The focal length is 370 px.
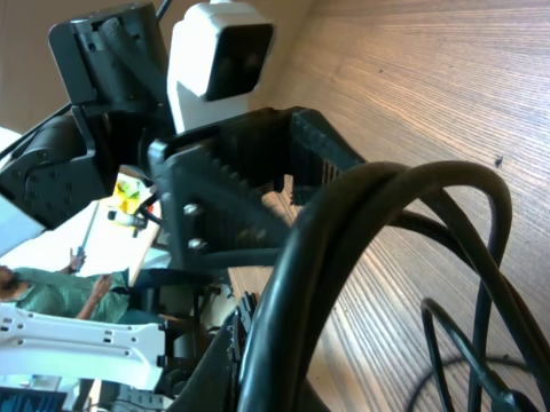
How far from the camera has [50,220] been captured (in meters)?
0.268

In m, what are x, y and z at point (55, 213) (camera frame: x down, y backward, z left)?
(0.006, -0.265, 0.163)

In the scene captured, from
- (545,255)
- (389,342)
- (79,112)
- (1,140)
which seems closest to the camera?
(79,112)

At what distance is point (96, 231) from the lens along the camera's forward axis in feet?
8.266

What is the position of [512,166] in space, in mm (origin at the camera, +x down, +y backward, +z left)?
(-33, -319, -197)

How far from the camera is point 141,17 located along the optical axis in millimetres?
223

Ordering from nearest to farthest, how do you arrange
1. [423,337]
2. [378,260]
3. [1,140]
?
[423,337]
[378,260]
[1,140]

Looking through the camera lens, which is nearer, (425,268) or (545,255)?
(545,255)

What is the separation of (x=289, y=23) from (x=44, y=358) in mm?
759

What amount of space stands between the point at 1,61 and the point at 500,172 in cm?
91.0

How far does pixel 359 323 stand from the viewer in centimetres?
41.2

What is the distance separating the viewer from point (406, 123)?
17.52 inches

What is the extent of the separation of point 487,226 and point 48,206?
349 mm

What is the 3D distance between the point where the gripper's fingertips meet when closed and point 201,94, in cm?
14.3

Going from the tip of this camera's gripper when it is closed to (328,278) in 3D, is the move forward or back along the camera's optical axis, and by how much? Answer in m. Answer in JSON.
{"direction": "back", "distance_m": 0.023}

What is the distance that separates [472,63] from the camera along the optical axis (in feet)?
1.271

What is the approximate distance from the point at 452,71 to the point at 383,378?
1.068ft

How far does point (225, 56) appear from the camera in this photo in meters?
0.185

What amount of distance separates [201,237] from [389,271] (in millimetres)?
265

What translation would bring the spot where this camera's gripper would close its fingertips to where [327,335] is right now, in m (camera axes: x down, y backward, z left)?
(0.122, -0.357, -0.068)

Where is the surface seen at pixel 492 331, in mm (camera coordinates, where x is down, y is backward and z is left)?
(96, -293, -166)

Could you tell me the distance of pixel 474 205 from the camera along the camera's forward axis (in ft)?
1.104

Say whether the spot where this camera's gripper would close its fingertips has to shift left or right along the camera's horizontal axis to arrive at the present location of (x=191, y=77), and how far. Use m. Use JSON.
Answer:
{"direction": "left", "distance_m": 0.038}

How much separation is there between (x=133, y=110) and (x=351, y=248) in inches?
8.59

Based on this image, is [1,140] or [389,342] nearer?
[389,342]

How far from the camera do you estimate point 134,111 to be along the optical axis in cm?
24.9

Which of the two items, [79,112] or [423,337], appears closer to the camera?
[79,112]
